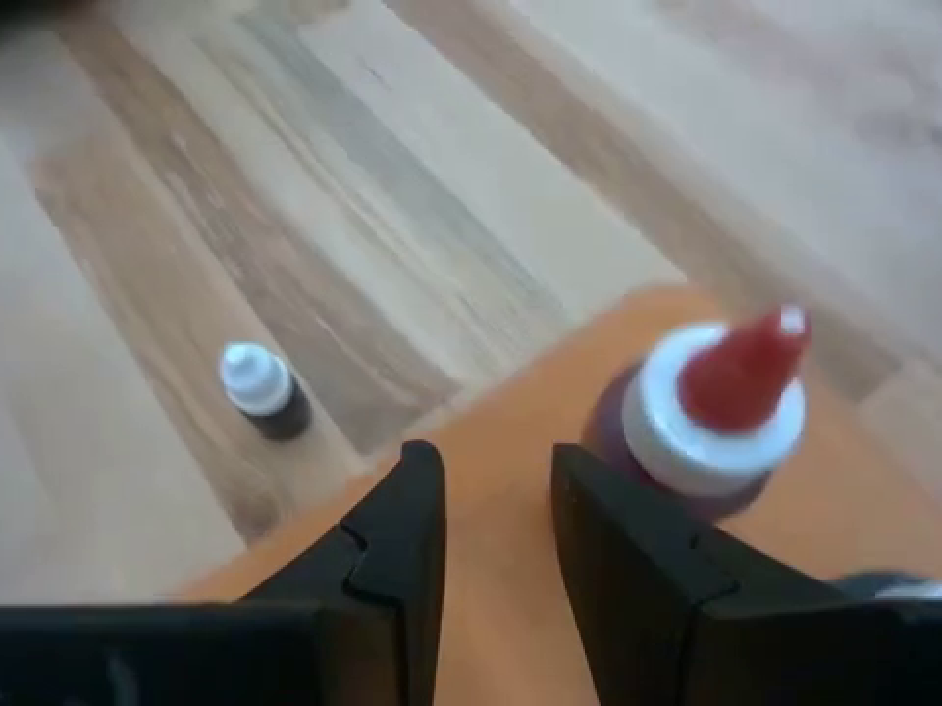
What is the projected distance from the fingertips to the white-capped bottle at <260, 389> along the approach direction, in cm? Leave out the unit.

6.6

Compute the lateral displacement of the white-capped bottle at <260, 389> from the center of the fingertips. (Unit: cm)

left: 6.0

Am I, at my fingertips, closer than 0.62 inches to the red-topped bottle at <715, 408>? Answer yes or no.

no

